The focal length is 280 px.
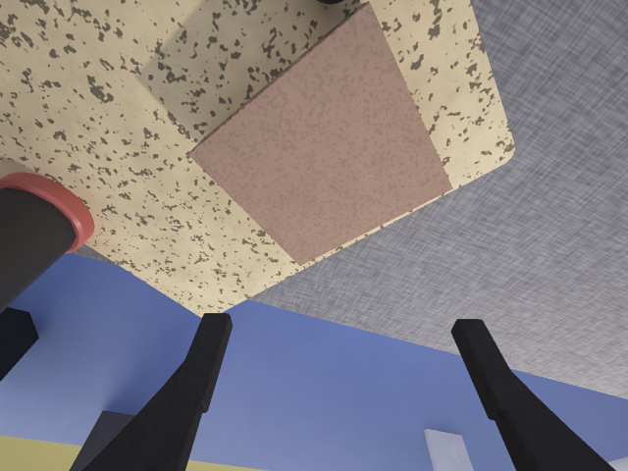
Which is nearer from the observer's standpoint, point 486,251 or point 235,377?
point 486,251

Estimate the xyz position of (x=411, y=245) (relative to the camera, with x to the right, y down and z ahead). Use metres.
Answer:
(0.111, 0.012, 0.317)

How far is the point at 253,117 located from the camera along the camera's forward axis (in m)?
0.196

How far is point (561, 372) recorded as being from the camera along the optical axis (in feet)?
1.585

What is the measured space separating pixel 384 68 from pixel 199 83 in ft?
0.467

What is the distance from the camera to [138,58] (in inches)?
8.28

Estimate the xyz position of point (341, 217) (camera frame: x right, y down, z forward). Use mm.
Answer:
(25, -16, 246)

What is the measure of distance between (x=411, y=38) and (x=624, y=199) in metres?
0.271

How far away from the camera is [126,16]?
0.639 ft

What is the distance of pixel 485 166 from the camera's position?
0.257 metres

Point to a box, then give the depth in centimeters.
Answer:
(328,144), 20.7 centimeters

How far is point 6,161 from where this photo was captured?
26.3 centimetres

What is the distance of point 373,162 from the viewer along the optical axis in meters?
0.215

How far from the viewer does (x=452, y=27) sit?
0.640 ft

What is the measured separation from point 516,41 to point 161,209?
33.9 centimetres

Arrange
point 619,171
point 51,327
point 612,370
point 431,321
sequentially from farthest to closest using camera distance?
point 51,327 > point 612,370 > point 431,321 > point 619,171

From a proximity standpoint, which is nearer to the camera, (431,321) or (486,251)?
(486,251)

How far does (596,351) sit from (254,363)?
1.900m
